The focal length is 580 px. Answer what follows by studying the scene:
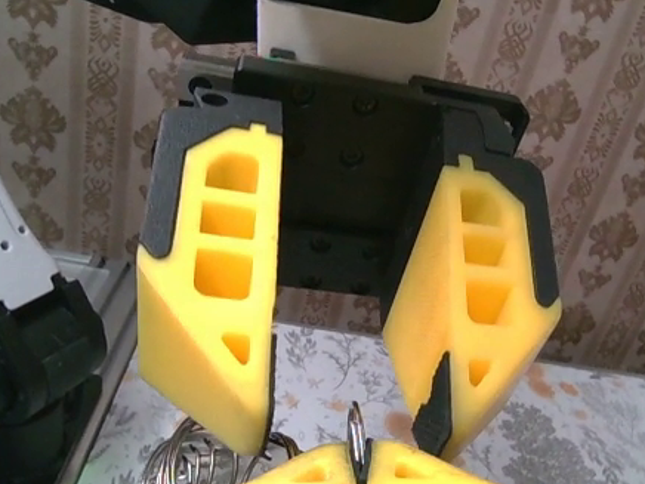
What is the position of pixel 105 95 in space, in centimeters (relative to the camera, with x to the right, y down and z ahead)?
(-23.2, -15.7, 63.4)

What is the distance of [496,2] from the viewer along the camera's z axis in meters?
0.601

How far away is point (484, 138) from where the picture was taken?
144mm

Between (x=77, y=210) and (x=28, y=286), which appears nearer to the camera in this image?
(x=28, y=286)

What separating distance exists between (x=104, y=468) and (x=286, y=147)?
0.391m

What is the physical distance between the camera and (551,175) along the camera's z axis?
0.688m

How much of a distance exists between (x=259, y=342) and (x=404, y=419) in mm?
500

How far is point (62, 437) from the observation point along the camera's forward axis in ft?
1.435

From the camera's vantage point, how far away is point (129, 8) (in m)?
0.235

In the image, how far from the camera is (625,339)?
0.800m

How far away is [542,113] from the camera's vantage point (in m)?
0.655

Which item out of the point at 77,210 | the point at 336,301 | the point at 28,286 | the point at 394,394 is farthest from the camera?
the point at 336,301

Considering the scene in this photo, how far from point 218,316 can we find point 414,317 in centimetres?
5.3

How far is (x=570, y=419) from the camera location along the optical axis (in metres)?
0.618

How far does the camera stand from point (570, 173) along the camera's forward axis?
68.8 cm

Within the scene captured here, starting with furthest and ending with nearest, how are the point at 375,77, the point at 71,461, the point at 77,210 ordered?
the point at 77,210, the point at 71,461, the point at 375,77

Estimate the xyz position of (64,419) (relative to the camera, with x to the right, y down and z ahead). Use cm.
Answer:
(-18.8, 13.0, 42.6)

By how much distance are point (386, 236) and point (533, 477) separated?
1.504ft

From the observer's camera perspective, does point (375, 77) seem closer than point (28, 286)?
Yes

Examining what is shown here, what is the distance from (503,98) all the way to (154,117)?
54.5cm

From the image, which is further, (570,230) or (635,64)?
(570,230)

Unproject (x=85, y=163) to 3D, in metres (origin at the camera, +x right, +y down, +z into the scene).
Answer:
(-0.268, -0.089, 0.668)

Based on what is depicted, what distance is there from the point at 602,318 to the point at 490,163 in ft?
2.442
